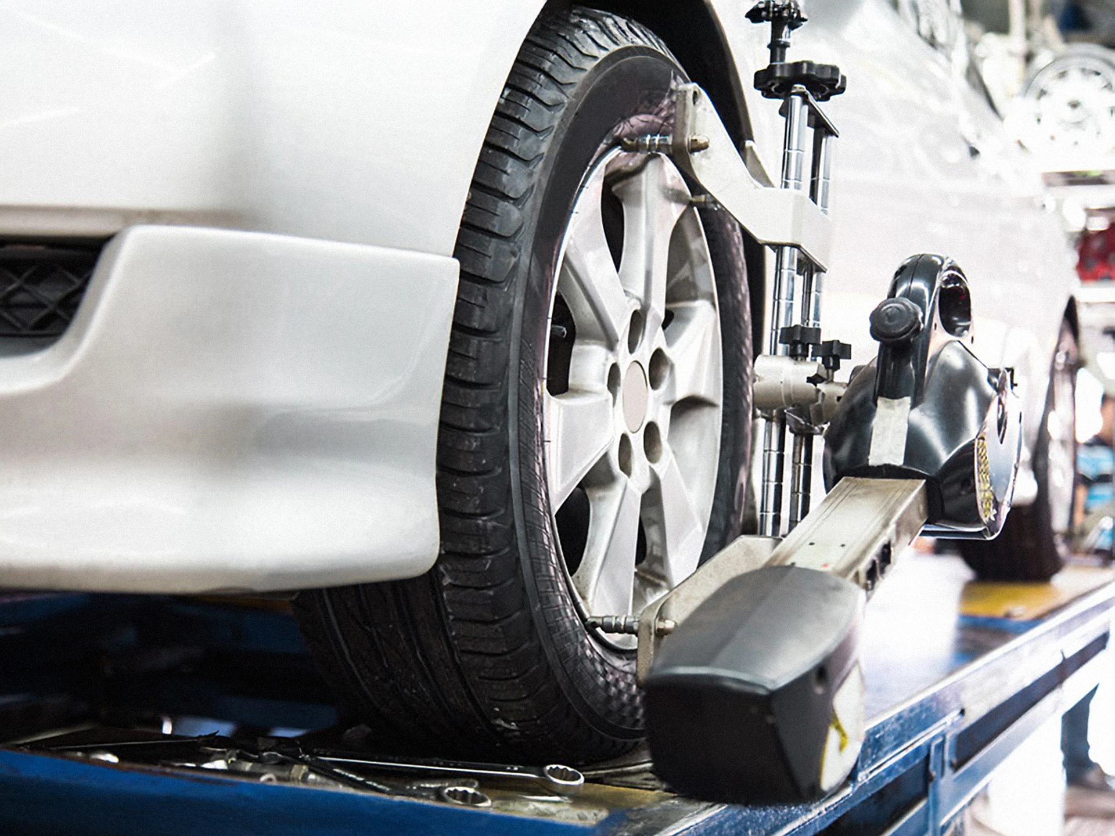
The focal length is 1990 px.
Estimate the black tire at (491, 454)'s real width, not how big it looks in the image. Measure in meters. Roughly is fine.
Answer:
about 0.24m
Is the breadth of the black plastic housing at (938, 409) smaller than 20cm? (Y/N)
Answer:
Y
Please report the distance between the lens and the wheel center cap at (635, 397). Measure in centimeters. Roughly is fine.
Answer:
about 176cm
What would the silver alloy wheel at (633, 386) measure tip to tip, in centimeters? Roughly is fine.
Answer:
about 44cm
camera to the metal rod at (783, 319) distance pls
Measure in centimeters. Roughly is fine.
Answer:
about 170cm
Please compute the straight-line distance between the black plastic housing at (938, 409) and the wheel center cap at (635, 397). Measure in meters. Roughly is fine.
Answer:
about 0.29m
